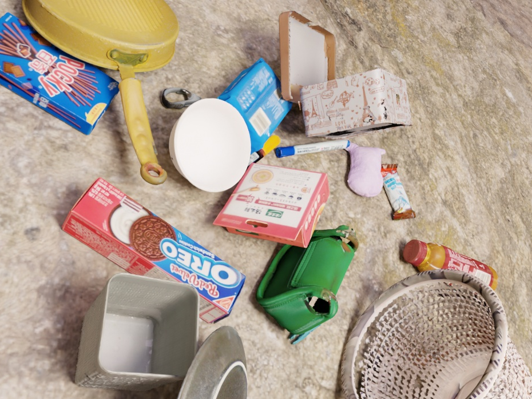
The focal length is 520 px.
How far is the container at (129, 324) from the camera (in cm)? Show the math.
Edge pixels: (81, 330), (198, 330)
Physical size ≈ 11.5 cm
Apparent size = 198 − 81 = 117 px
Depth = focal length × physical size ÷ apparent size = 520 × 11.5 ÷ 117 = 51.1 cm
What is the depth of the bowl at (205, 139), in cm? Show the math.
Edge pixels: (210, 98), (210, 192)
Physical size ≈ 12.3 cm
Apparent size = 192 − 98 = 94 px
Depth = focal length × physical size ÷ apparent size = 520 × 12.3 ÷ 94 = 68.0 cm
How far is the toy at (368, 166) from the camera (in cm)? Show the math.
Edge pixels: (366, 147), (366, 197)
Physical size ≈ 8.4 cm
Apparent size = 197 − 147 = 50 px
Depth = focal length × physical size ÷ apparent size = 520 × 8.4 ÷ 50 = 87.4 cm
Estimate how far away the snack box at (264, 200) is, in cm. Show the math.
Edge pixels: (213, 224), (326, 175)
Physical size ≈ 16.2 cm
Apparent size = √((326 − 213)² + (224 − 175)²) = 123 px
Depth = focal length × physical size ÷ apparent size = 520 × 16.2 ÷ 123 = 68.5 cm
